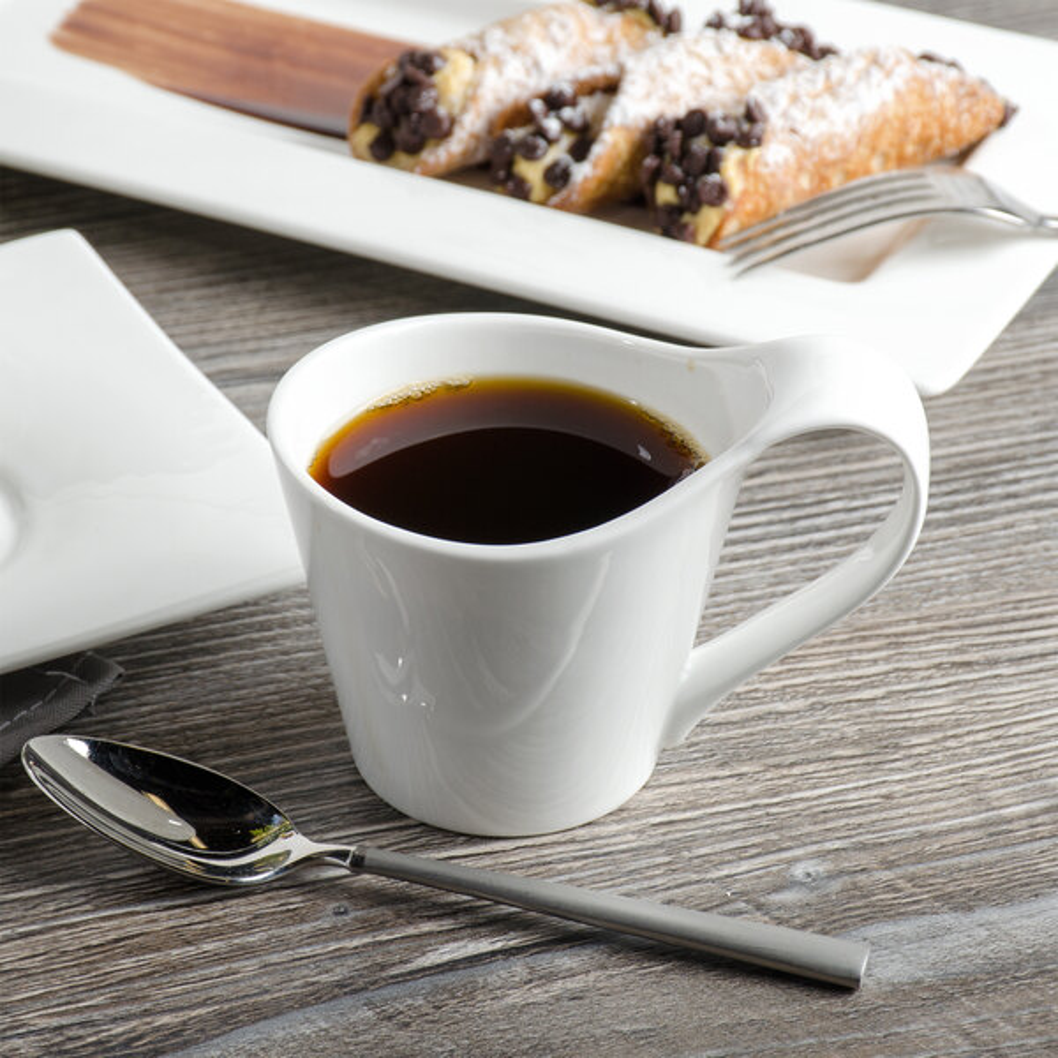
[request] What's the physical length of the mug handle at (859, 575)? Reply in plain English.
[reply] Approximately 7.6 centimeters.
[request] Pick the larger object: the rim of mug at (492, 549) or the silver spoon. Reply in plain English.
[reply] The silver spoon, at its longest.
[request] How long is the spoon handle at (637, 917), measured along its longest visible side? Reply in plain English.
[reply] around 9.2 centimeters
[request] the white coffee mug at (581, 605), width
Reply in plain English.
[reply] Approximately 8.5 centimeters.
